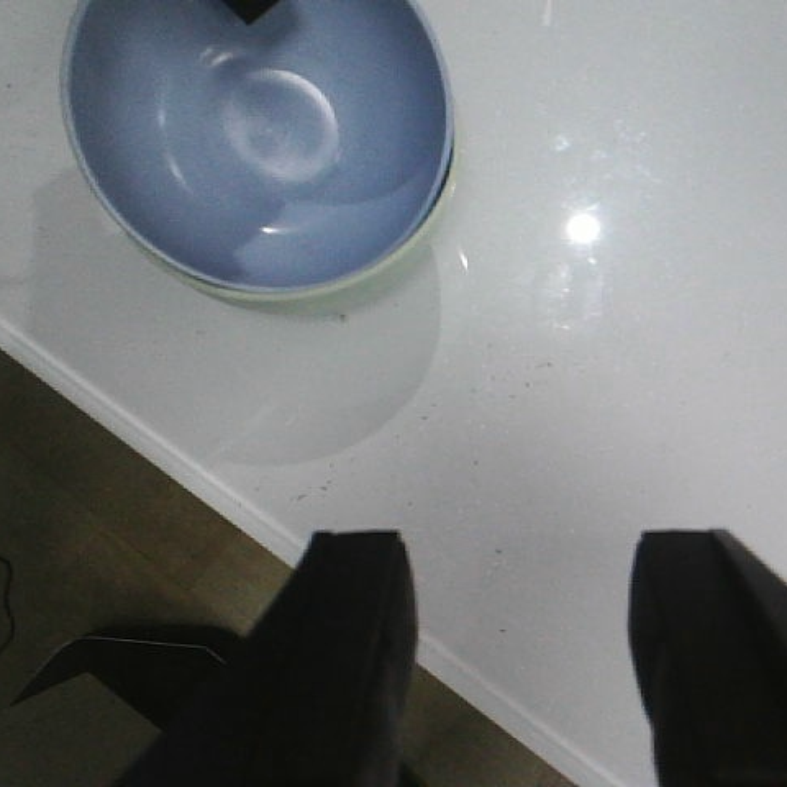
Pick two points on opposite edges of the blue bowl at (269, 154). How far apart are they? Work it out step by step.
Physical span ≈ 13.1 cm
Opposite edges: (74, 150), (450, 150)
Apparent span = 450 − 74 = 376 px
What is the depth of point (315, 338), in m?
0.345
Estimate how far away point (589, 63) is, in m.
0.405
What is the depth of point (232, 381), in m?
0.337
